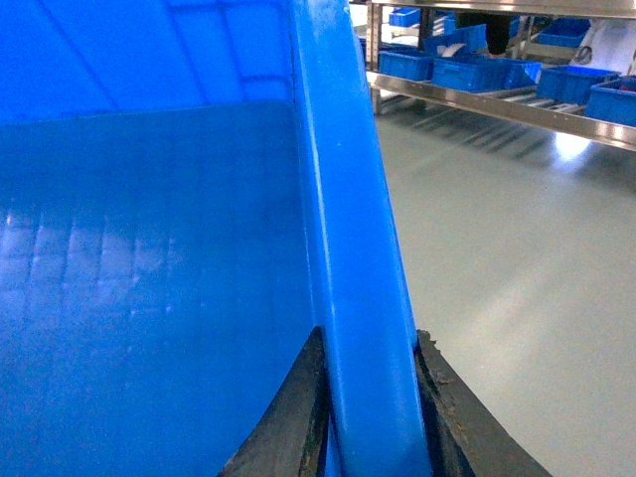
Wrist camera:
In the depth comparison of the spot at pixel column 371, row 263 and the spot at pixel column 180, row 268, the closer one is the spot at pixel column 371, row 263.
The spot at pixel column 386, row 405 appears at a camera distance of 2.9 inches.
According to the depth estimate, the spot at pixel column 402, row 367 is 3.0 inches from the camera.
